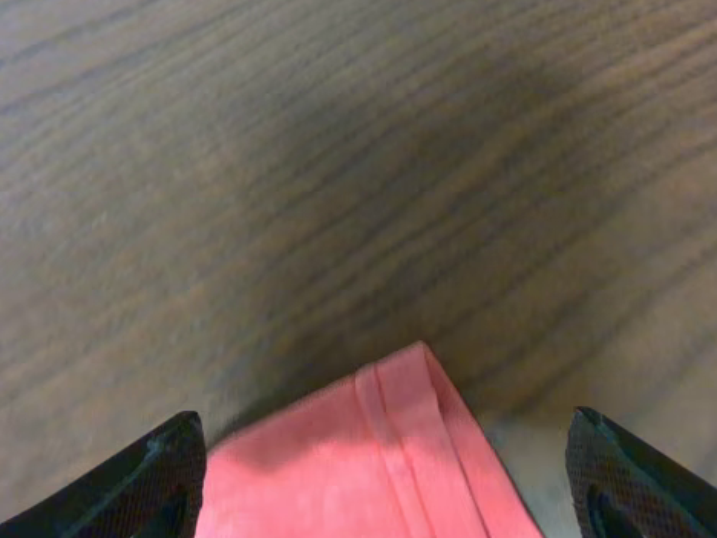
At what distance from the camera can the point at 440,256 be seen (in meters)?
0.13

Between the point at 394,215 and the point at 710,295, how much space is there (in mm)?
81

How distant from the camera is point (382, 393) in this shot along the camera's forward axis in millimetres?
129

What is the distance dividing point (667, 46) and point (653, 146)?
0.03 meters

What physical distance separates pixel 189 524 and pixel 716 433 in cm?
11.8

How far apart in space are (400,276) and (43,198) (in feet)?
0.37

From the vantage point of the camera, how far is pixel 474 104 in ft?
0.44

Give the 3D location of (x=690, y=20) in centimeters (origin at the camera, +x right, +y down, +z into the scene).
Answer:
(8.6, -6.5, 12.4)

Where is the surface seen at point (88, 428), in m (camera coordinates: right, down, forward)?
(-0.077, 0.045, 0.144)

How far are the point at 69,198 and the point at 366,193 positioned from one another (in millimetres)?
91

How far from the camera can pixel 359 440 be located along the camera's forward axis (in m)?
0.13

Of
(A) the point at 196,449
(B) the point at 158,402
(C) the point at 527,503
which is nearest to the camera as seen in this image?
(A) the point at 196,449

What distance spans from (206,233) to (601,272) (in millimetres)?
107

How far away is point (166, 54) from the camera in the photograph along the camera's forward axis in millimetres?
152

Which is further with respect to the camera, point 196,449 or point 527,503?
point 527,503

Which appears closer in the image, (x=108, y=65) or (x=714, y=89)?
(x=714, y=89)

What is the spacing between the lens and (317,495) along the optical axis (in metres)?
0.13

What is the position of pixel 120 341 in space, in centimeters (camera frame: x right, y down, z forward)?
(-6.8, 2.1, 14.5)

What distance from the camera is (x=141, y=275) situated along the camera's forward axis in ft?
0.48

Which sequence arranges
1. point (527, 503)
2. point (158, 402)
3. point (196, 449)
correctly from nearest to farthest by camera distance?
1. point (196, 449)
2. point (527, 503)
3. point (158, 402)

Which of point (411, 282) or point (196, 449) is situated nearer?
point (196, 449)

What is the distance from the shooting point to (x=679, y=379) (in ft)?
0.38

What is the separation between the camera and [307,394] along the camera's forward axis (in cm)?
13.3
